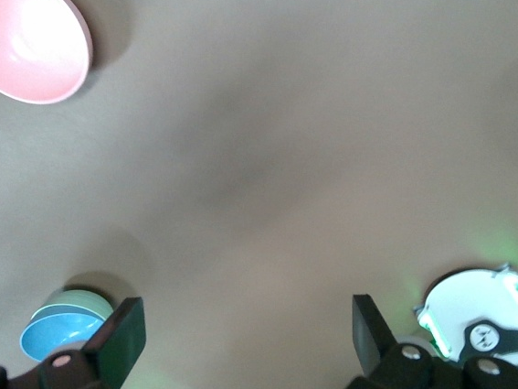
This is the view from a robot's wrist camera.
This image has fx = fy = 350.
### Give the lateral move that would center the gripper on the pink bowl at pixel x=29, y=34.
Probably 263 millimeters left.

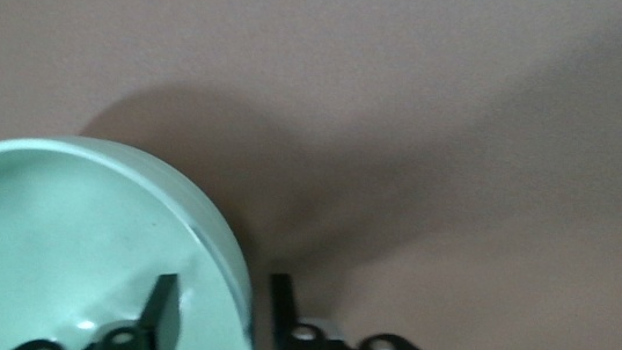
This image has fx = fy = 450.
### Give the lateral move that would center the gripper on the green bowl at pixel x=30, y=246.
Probably 79 millimeters left.

